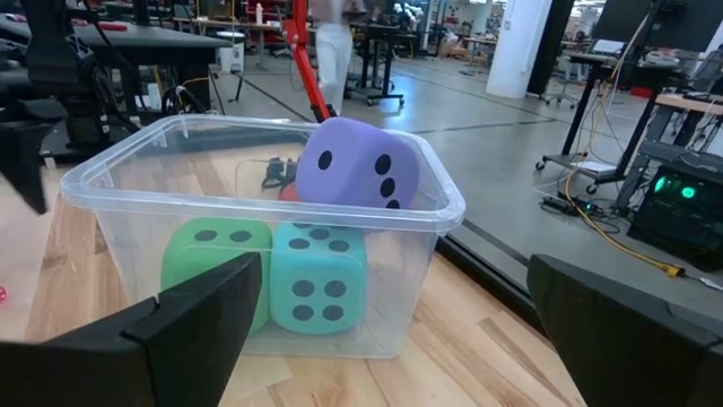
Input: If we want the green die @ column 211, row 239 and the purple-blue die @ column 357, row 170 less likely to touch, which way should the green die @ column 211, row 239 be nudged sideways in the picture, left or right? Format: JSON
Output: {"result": "left"}
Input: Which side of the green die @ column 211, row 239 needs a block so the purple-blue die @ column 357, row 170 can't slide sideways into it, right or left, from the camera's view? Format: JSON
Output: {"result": "right"}
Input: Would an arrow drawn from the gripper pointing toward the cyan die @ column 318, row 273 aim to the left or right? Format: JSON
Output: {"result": "left"}
